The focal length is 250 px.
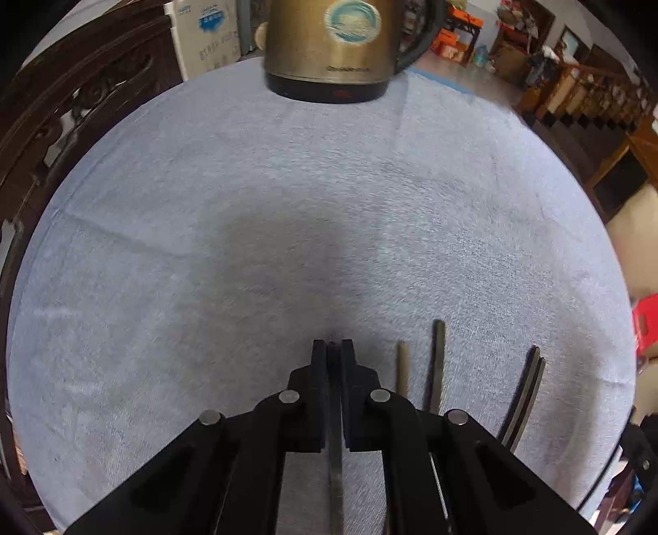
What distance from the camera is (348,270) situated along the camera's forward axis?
5.23 inches

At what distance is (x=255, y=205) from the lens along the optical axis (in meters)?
0.144

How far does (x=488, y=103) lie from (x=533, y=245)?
0.934ft

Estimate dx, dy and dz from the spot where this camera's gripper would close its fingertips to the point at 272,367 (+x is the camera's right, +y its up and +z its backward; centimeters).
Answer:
(-2.6, -0.5, 1.9)

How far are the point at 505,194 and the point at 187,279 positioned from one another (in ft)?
0.827

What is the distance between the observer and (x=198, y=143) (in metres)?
0.165

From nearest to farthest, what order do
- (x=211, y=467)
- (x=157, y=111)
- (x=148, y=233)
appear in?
1. (x=211, y=467)
2. (x=148, y=233)
3. (x=157, y=111)

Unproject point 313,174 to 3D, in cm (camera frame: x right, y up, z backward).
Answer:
(-1.0, 7.2, -15.7)

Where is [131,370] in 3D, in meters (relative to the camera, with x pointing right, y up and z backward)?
(-0.108, -0.048, -0.101)

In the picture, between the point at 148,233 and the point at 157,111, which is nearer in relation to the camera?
the point at 148,233

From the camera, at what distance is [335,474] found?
0.093 metres

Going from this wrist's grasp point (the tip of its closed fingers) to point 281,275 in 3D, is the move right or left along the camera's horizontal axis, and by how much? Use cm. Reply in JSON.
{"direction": "left", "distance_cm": 2.4}

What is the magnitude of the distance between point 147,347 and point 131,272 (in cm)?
5.0

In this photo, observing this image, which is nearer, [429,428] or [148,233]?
[429,428]

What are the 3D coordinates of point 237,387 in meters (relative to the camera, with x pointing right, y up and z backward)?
(-0.043, -0.049, -0.106)

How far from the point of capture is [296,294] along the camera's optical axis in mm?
125

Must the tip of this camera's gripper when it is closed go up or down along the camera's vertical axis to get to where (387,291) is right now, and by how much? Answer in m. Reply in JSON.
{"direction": "up", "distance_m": 0.030}

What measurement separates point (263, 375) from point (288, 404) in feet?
0.138

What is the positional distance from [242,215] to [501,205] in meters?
0.198

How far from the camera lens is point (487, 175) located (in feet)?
0.592

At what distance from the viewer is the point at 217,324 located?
4.59 inches

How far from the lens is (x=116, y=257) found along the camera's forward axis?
0.407 ft

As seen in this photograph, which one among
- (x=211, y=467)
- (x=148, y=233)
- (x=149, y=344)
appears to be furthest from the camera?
(x=148, y=233)

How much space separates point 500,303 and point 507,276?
2.3 cm

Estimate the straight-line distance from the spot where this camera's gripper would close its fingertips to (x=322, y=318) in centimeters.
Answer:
1.9

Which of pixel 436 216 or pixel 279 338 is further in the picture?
pixel 436 216

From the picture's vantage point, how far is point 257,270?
0.129m
